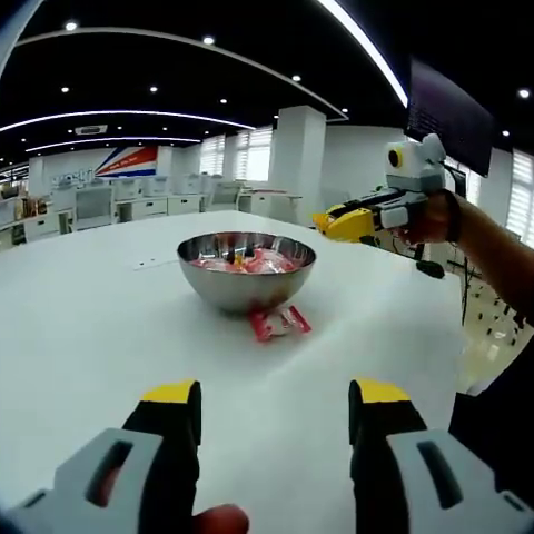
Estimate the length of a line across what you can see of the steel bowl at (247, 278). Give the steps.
Real size ≈ 15.8 cm
Edges: (183, 273), (309, 273)
Apparent size = 309 − 183 = 126 px
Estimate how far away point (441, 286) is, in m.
0.510
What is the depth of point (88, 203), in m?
1.563
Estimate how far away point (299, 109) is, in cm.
371.3
